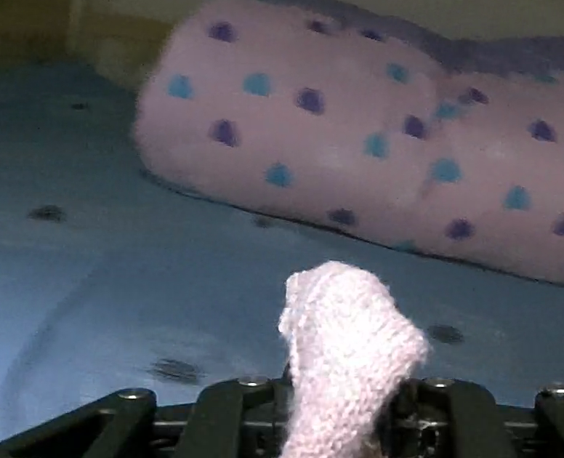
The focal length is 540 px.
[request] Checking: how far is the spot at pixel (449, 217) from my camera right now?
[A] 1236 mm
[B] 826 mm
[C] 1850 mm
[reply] [B]
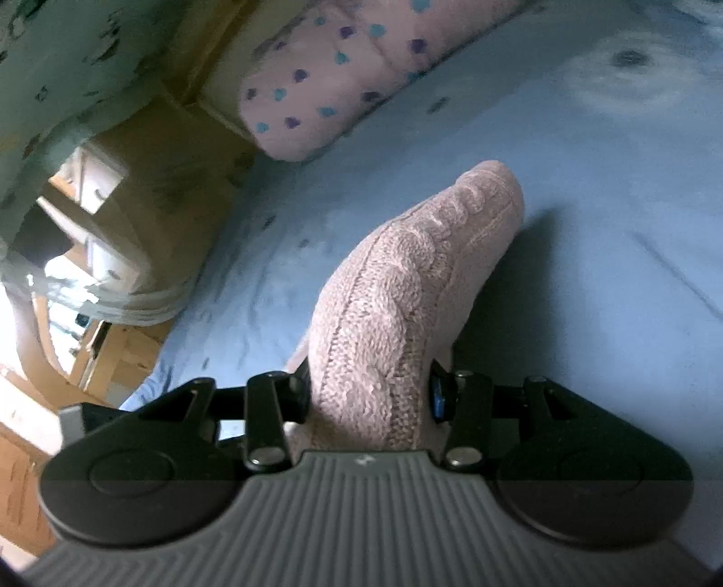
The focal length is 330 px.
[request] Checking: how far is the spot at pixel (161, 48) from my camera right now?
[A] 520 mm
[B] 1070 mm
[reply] [B]
